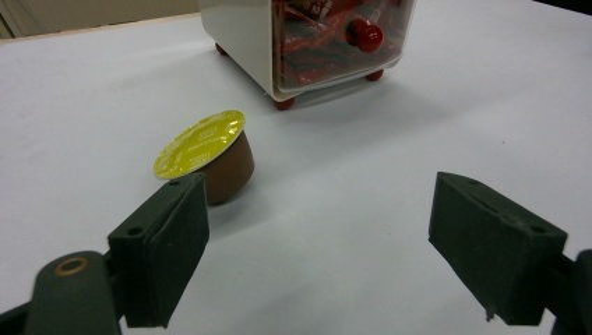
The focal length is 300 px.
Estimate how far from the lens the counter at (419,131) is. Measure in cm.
21.9 cm
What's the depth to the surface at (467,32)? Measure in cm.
36.8 cm
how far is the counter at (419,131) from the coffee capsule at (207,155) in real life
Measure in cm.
15.4 cm
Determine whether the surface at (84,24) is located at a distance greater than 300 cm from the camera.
No
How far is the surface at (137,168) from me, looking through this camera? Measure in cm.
19.0 cm
